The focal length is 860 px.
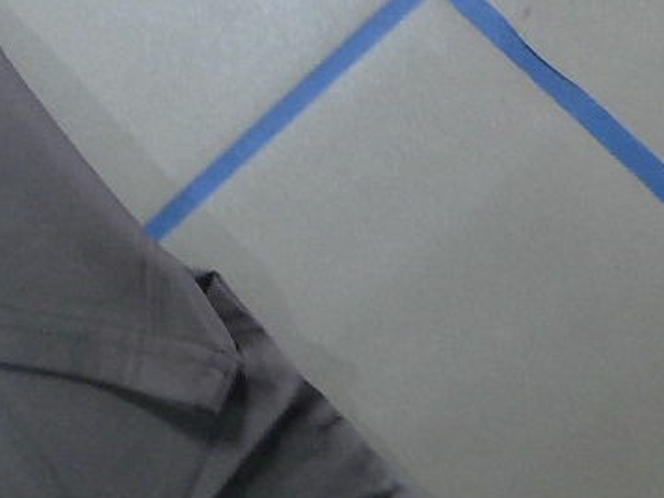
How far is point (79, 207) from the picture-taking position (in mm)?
352

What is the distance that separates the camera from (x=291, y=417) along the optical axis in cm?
31.6

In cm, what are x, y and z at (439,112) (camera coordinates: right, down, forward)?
(4.1, -5.2, 33.3)

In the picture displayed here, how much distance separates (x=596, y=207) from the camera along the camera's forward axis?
31.3 cm

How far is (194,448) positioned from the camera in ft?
1.046

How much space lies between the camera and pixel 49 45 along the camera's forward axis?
0.379 m

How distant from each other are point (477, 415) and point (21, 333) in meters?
0.184

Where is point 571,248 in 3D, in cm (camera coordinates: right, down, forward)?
(8.5, 0.0, 31.1)

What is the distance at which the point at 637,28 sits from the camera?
325mm

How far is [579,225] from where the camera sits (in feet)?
1.026

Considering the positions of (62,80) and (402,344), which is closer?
(402,344)

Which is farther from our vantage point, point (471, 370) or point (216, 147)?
point (216, 147)

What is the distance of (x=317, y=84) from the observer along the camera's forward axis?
1.139 ft

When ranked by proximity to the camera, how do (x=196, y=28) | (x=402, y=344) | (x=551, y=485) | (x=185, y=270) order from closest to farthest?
(x=551, y=485) → (x=402, y=344) → (x=185, y=270) → (x=196, y=28)

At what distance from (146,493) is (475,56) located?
208 mm

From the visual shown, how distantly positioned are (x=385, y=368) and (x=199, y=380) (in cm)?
7.1

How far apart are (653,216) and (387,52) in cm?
11.8

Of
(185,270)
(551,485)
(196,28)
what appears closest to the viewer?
(551,485)

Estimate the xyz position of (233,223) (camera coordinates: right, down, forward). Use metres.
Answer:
(-0.039, -0.010, 0.340)

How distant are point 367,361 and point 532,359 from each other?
58mm

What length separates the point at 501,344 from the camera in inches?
12.14

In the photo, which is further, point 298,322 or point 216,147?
point 216,147

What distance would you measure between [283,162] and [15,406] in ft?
0.476
